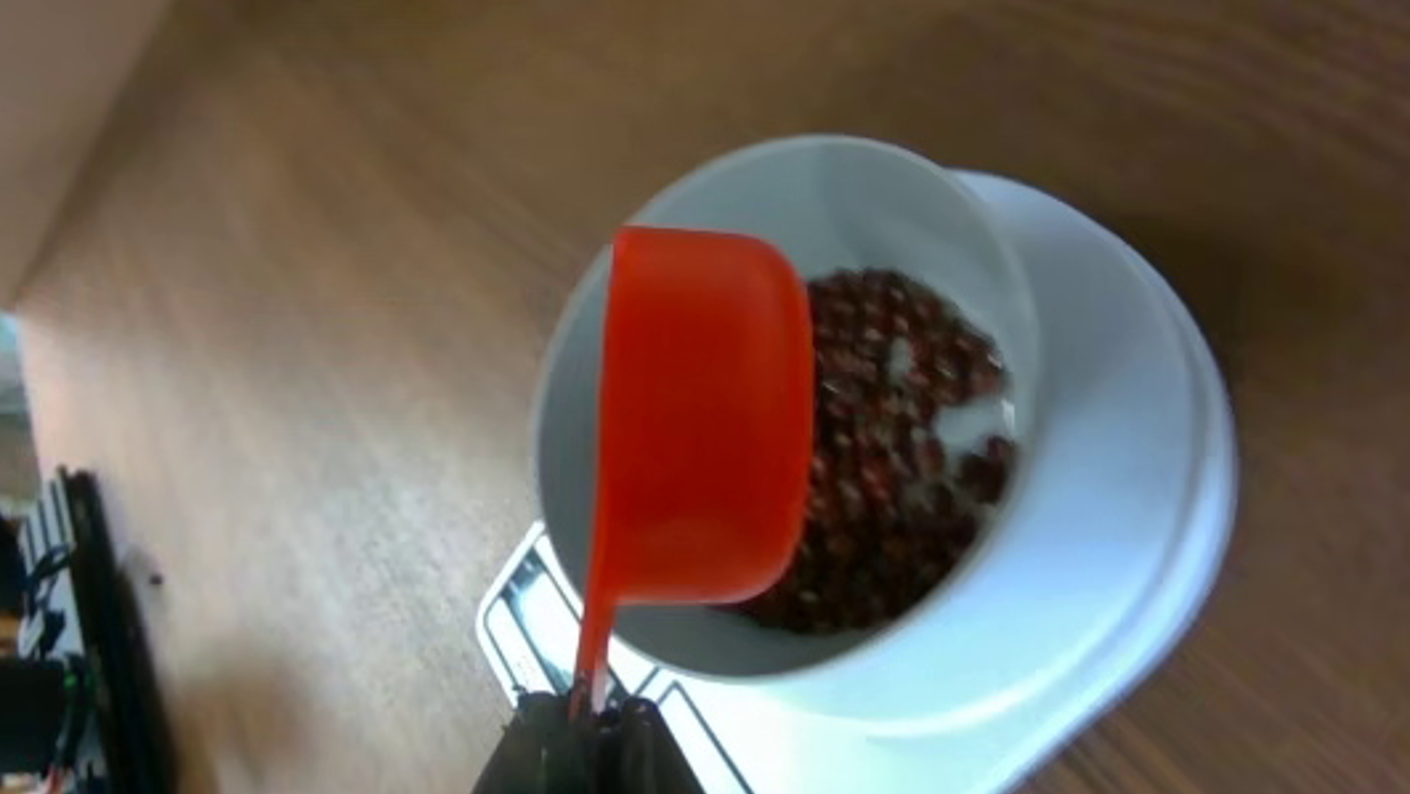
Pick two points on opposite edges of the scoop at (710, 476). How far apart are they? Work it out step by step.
Physical span ≈ 2.6 cm
Edges: (598, 467), (807, 485)
Span in the image = √((807 − 598)² + (485 − 467)²) = 210 px
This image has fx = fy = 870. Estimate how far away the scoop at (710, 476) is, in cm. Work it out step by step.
Distance = focal length × physical span / span in the image = 870 × 2.6 / 210 = 10.8 cm
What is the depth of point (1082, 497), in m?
0.18
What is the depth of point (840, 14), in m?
0.31
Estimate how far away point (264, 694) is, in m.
0.42
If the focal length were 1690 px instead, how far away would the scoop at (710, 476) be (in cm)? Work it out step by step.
Distance = focal length × physical span / span in the image = 1690 × 2.6 / 210 = 20.9 cm
